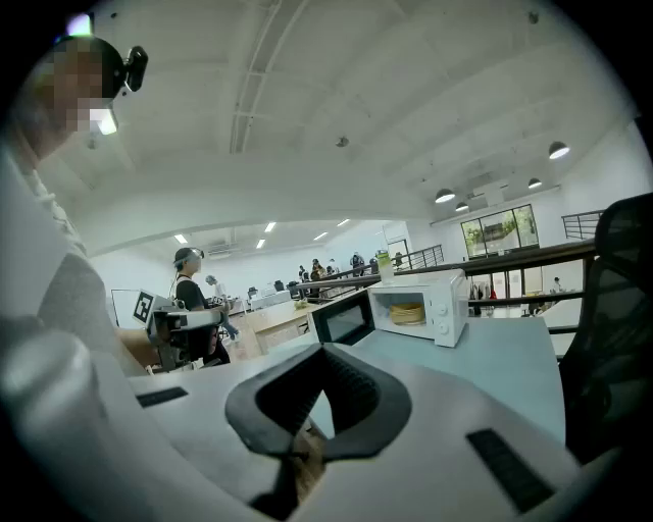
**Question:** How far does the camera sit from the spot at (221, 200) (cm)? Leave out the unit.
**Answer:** 187.1

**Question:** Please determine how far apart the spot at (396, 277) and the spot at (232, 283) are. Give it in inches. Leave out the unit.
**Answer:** 224.5

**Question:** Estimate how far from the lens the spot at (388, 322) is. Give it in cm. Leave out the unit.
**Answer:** 74.7

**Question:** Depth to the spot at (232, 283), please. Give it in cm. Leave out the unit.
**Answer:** 504.0

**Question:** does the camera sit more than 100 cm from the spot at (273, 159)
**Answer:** yes

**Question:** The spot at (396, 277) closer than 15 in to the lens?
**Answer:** no

